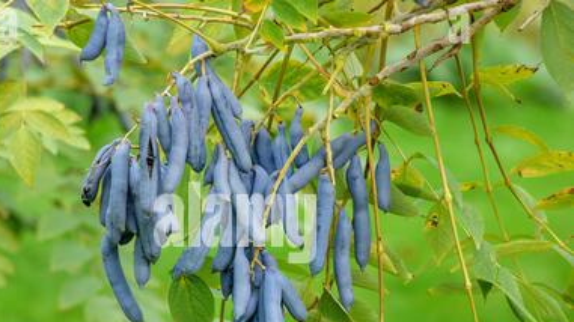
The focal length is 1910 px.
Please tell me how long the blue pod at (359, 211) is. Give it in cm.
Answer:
9
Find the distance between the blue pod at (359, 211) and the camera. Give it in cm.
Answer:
156
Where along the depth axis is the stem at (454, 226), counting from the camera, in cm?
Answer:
157
